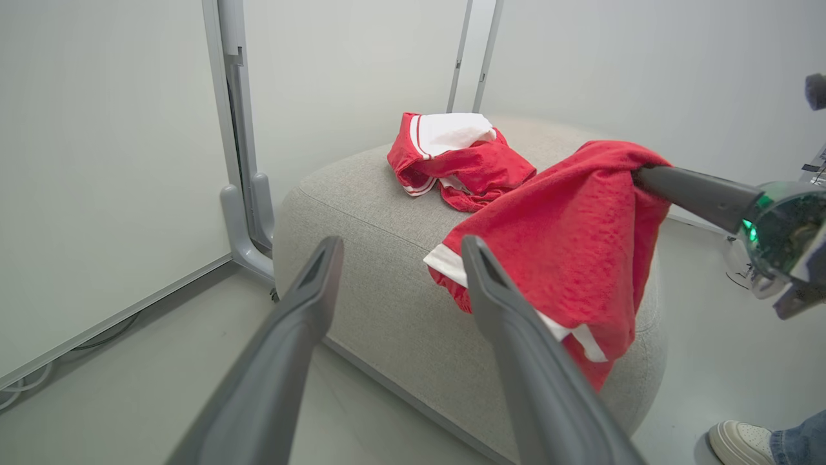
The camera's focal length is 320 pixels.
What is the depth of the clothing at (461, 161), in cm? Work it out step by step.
Real span ≈ 13.1 cm
Edge pixels: (449, 203), (476, 113)
Apparent span = √((476 - 449)² + (203 - 113)²) = 94 px
Distance from the camera = focal length × real span / apparent span = 320 × 13.1 / 94 = 44.6 cm
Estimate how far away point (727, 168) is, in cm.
102.4
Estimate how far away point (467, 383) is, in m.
0.373
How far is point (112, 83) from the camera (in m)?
0.431
